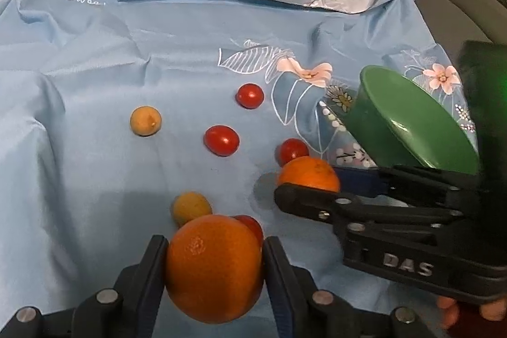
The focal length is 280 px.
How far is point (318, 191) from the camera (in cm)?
14.9
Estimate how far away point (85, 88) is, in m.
0.242
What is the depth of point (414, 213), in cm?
10.7
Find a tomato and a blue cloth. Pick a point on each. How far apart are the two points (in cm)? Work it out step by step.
Tomato: at (221, 141), depth ~ 23.6 cm
Blue cloth: at (5, 186), depth ~ 15.7 cm
Offset across the image ~ 15.8 cm
Depth offset = 23.6 - 15.7 = 7.9 cm
Distance = sqrt(offset across the image**2 + depth offset**2) = sqrt(15.8**2 + 7.9**2) = 17.7 cm
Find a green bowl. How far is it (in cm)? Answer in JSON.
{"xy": [417, 139], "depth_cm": 34.2}
